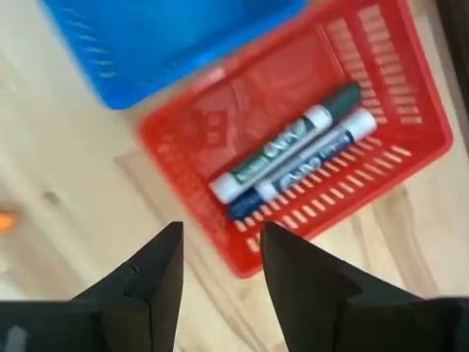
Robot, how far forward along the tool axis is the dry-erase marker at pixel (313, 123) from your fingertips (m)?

Around 0.114 m

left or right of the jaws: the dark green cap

Right

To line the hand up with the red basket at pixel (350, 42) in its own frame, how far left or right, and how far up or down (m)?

Right 0.089 m, then up 0.066 m

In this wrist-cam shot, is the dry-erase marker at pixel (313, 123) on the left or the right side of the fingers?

Right

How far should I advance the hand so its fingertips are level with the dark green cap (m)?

Around 0.120 m

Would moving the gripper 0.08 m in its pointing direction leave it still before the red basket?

Yes

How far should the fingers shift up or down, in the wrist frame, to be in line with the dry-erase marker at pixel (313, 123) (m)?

Up 0.015 m

